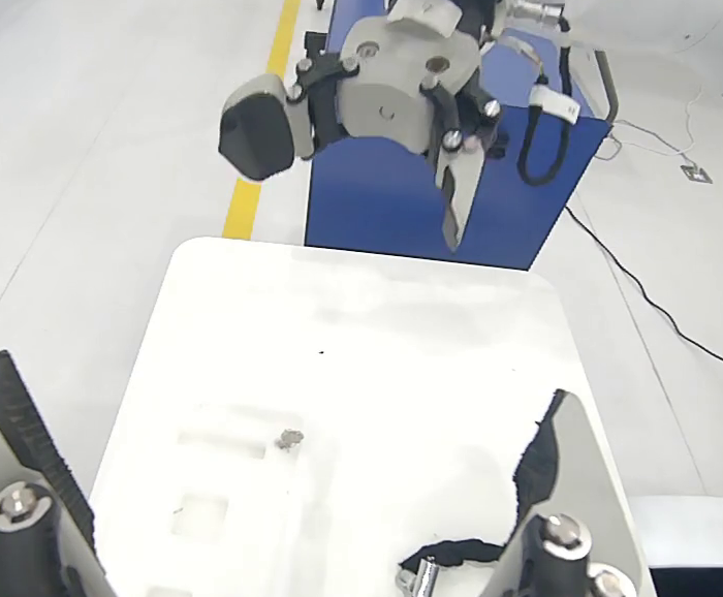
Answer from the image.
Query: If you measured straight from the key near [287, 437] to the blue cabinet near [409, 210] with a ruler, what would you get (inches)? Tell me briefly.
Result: The distance from the key near [287, 437] to the blue cabinet near [409, 210] is 18.3 in.
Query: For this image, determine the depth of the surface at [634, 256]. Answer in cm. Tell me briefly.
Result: In this image, the depth of the surface at [634, 256] is roughly 202.1 cm.
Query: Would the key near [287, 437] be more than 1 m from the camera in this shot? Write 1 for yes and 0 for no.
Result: 0
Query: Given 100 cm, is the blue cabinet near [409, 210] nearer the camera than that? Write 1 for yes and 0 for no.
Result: 1
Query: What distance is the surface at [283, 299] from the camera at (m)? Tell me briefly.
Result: Seen from the camera, the surface at [283, 299] lies at a depth of 0.713 m.
